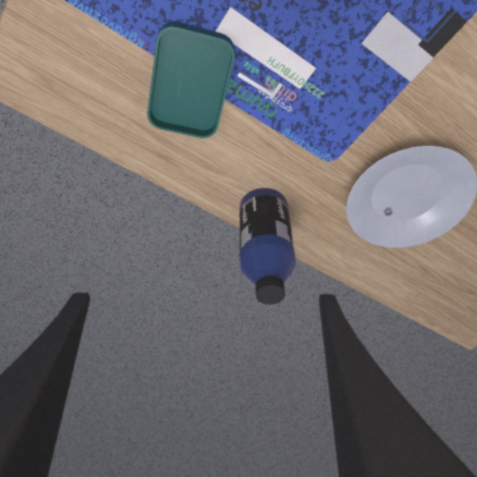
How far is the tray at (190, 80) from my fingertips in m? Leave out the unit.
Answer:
0.358
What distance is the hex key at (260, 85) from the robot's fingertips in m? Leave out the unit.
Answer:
0.356
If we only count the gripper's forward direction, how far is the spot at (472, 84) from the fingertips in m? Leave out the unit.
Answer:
0.354
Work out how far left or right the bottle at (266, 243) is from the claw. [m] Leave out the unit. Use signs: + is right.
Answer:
0.034
